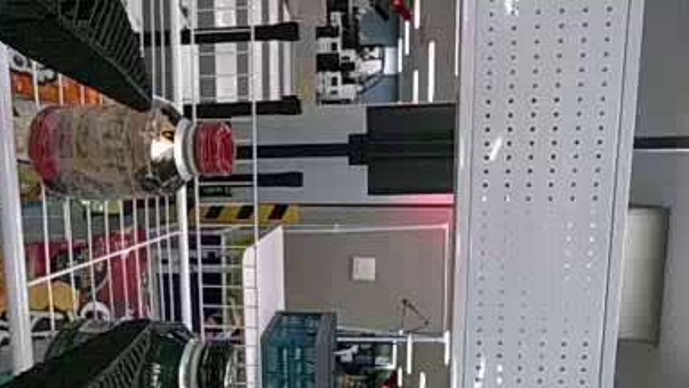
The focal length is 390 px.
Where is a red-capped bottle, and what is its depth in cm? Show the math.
Location: (115, 151)
Endpoints: (29, 157), (232, 143)
Size in the image = sqrt((232 - 29)^2 + (157 - 143)^2) = 203 px
Physical size ≈ 13.2 cm
Depth = focal length * physical size / size in the image = 390 * 13.2 / 203 = 25.4 cm
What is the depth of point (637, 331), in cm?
201.2
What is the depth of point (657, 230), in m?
1.965
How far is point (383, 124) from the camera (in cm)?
142.2
